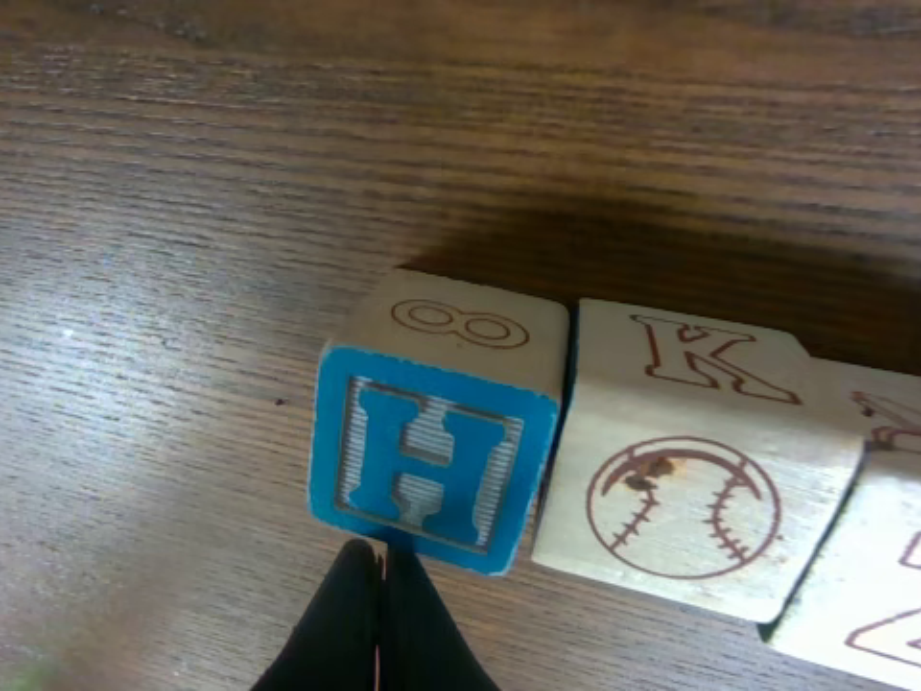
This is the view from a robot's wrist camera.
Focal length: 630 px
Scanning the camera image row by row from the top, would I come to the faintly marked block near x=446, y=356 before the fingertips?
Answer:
Yes.
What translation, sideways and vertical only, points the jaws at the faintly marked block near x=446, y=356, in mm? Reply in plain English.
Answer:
9 millimetres to the right and 38 millimetres up to line up with the faintly marked block near x=446, y=356.
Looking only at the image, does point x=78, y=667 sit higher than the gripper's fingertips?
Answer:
No.
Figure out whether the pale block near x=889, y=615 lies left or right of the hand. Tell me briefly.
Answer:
Confirmed: right.
